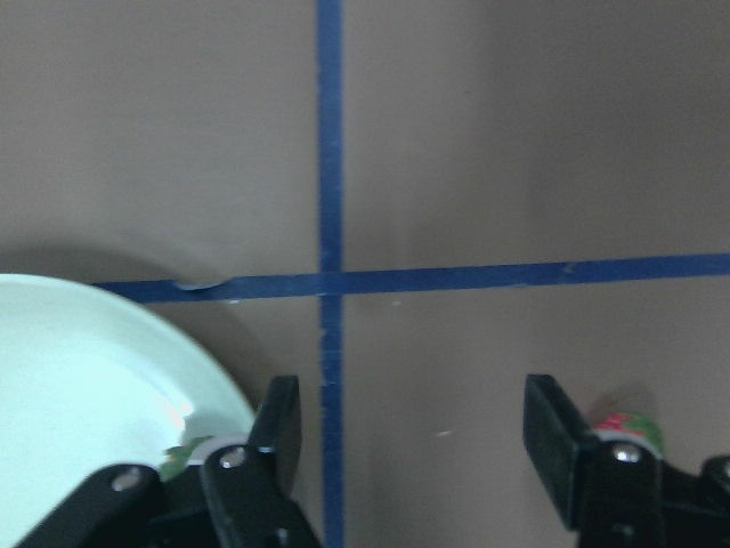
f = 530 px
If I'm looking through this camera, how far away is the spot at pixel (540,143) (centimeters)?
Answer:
21.1 cm.
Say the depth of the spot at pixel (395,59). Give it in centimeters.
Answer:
20.2 cm.
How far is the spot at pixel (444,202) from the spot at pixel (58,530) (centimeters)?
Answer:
16.7 cm.
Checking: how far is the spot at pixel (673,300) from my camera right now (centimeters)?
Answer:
23.0 cm.
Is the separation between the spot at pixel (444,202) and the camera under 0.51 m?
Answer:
Yes.
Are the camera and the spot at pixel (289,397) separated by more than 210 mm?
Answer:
No.
